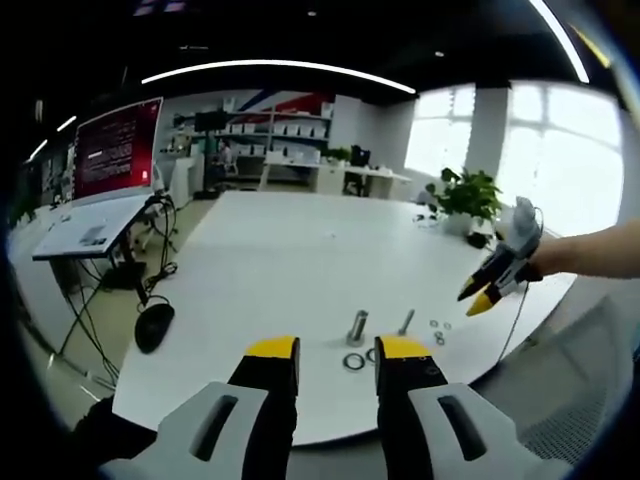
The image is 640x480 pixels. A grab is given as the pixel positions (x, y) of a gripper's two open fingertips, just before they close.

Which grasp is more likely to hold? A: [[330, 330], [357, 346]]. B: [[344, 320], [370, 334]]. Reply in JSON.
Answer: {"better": "B", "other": "misses"}

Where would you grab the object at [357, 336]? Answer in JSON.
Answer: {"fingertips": [[342, 326], [374, 325]]}

